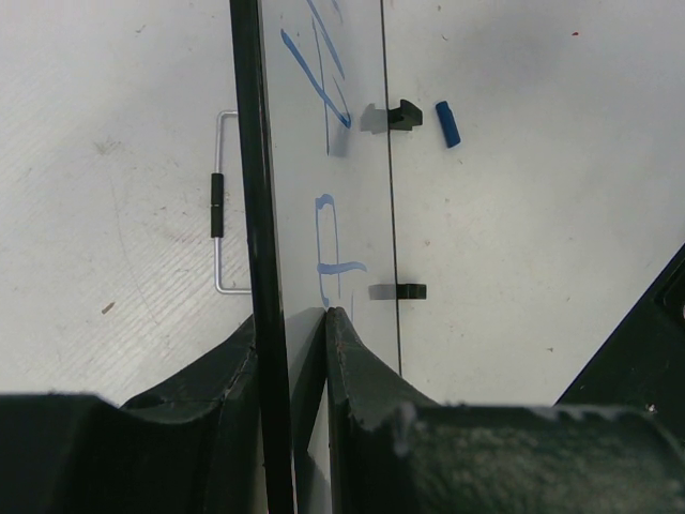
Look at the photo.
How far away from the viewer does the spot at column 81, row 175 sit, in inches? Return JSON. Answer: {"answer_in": 14.1}
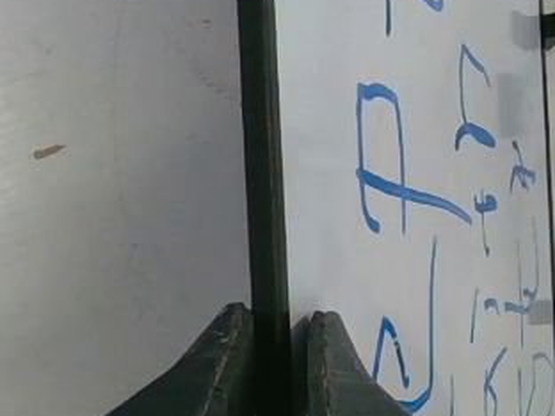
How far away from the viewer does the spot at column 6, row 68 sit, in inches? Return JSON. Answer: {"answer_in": 12.2}
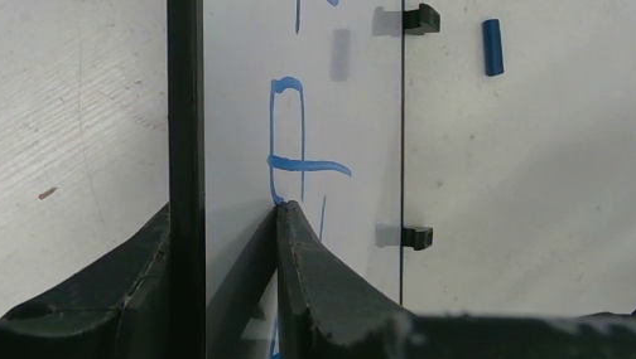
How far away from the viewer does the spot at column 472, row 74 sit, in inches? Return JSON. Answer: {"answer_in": 16.5}
